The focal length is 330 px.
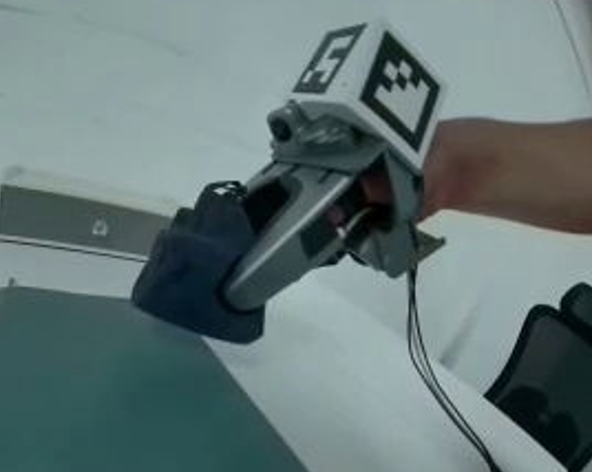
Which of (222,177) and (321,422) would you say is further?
(222,177)

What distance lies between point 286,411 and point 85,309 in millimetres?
163

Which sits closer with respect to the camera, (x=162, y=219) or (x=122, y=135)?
(x=162, y=219)

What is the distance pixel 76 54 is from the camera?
441mm

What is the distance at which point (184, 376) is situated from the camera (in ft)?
0.549

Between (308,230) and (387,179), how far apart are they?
0.054m

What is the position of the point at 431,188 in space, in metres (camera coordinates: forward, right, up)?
(0.255, 0.096, 0.036)

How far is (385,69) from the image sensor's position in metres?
0.196

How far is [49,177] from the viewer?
0.404 meters

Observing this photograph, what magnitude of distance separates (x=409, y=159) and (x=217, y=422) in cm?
17.6

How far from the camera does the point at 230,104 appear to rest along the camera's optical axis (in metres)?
0.618

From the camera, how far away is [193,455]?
116 millimetres

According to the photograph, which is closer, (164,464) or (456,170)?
(164,464)

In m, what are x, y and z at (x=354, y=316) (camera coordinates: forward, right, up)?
(0.623, 0.111, -0.142)

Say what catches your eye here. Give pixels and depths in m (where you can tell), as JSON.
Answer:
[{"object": "cloth", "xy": [184, 279], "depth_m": 0.176}, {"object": "black chair", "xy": [571, 378]}, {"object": "notebook", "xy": [98, 420], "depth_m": 0.108}]

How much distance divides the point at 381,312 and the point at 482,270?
1.857ft

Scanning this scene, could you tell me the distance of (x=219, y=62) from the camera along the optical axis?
0.589 meters

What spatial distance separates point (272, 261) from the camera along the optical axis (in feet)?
0.618
